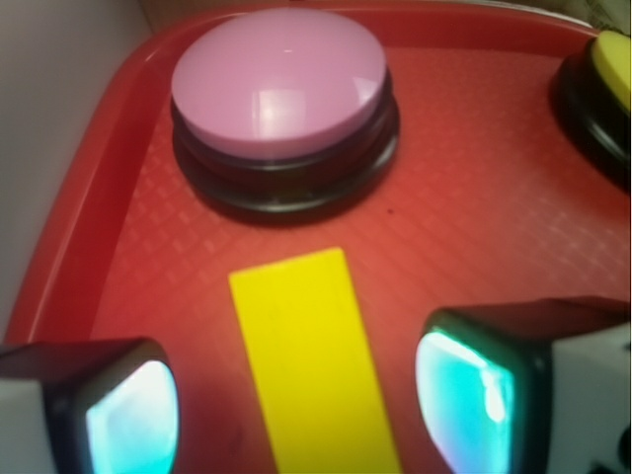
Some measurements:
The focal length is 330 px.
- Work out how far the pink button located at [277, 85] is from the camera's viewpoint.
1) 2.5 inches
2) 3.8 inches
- 2
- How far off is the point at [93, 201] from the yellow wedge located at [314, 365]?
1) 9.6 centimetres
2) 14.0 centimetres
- 1
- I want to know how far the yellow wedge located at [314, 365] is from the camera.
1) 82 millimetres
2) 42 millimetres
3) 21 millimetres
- 1
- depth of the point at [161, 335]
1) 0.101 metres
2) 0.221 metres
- 1
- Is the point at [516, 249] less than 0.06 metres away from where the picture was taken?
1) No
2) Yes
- 1
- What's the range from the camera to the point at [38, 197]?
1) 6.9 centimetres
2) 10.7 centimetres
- 2
